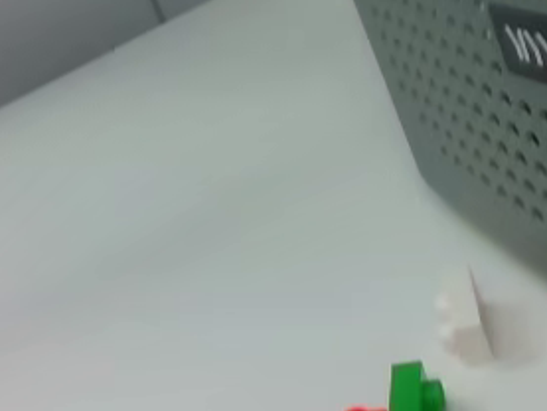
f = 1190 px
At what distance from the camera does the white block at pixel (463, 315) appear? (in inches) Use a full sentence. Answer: Along the camera's viewing axis, the white block at pixel (463, 315) is 14.7 in out.
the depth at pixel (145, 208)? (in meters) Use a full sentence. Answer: Pixel (145, 208) sits 0.544 m from the camera.
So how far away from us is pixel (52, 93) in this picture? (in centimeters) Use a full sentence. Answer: The distance from the camera to pixel (52, 93) is 71.6 cm.
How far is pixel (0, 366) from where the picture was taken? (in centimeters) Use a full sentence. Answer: Relative to the camera, pixel (0, 366) sits at a depth of 47.3 cm.
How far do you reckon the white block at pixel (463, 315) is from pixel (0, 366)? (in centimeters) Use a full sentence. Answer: The white block at pixel (463, 315) and pixel (0, 366) are 19.5 cm apart.
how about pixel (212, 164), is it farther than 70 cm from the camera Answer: no
